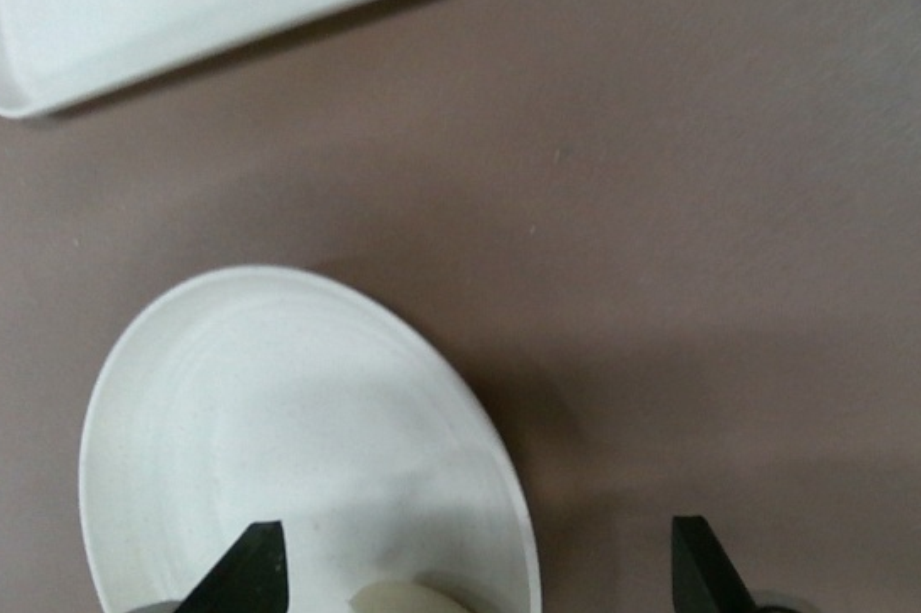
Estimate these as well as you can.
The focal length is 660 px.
Operator: Which way must you shift to be aligned with the plate seen at [266, 396]: left or right?
Robot: left
Operator: For pointing straight at the plate seen at [266, 396], is the needed shift up or down in the camera frame?
Robot: up
Operator: How far does the hand need to go straight ahead to be even with the plate seen at [266, 396]?
Robot: 7.1 centimeters
